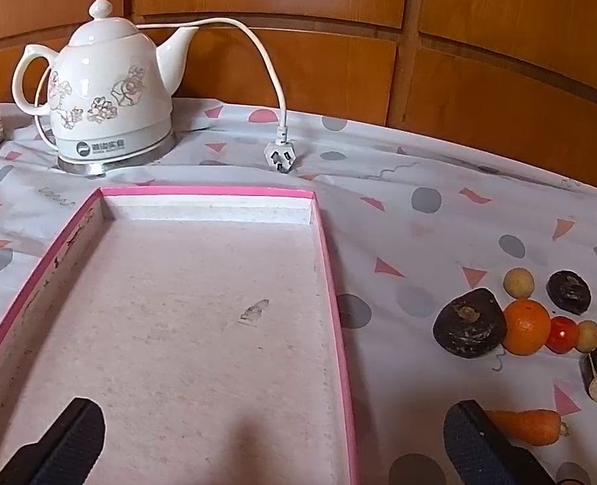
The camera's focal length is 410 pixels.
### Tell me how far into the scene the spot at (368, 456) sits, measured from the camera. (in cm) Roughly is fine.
18 centimeters

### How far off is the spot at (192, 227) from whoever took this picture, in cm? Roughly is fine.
32 centimeters

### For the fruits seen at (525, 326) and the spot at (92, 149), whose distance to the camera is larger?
The spot at (92, 149)

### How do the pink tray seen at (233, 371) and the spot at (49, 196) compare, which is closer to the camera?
The pink tray seen at (233, 371)

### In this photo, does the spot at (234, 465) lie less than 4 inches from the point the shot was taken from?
No

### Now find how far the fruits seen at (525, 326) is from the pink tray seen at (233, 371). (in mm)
189 millimeters

